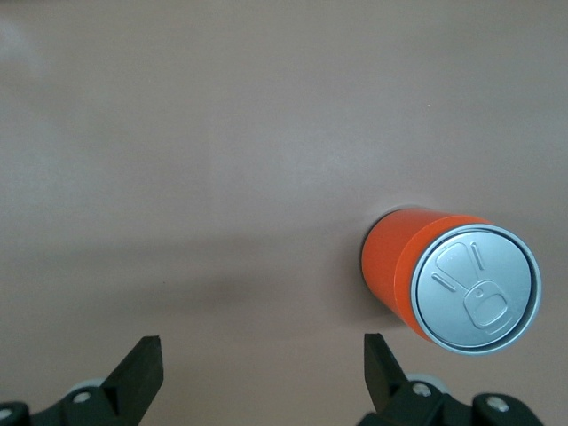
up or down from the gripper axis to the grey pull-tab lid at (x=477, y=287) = down
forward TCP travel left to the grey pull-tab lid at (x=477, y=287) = 0.24 metres
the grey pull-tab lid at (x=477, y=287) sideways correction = right by 0.24 metres
